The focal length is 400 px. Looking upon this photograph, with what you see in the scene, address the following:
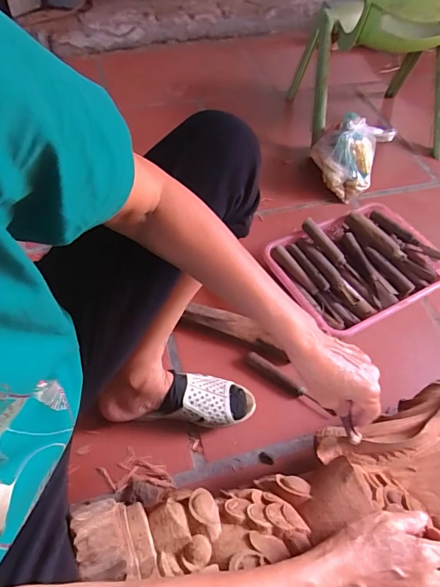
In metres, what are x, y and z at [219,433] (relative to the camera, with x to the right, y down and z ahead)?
(-0.001, 0.227, 0.655)

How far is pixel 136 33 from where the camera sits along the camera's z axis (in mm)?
1295

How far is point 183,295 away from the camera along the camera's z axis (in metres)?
0.518

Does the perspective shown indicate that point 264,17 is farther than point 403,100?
Yes

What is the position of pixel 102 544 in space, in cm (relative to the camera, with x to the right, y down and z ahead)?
(-10.7, 22.8, 37.0)

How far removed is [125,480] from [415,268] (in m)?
0.638

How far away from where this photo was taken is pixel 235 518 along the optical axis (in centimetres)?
41.1

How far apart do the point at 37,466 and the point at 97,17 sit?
140.6 cm

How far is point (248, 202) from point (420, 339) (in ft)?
1.578

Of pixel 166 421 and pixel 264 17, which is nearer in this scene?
pixel 166 421

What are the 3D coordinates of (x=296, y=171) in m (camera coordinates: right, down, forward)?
(0.199, -0.319, 1.051)

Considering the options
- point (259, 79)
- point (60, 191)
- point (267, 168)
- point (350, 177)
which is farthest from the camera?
point (259, 79)

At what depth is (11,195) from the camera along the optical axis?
8.29 inches

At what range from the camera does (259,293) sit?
398mm

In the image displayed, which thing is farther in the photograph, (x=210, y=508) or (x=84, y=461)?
(x=84, y=461)

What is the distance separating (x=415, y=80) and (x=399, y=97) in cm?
11.2

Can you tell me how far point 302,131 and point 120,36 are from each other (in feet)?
2.152

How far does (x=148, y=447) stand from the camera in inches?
24.58

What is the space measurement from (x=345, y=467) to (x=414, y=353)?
14.38 inches

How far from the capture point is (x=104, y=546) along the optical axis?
36.9 centimetres

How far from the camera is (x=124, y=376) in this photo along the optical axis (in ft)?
1.907

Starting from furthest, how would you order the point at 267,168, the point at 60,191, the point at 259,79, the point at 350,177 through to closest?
the point at 259,79 → the point at 267,168 → the point at 350,177 → the point at 60,191

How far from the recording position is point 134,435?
0.634 m
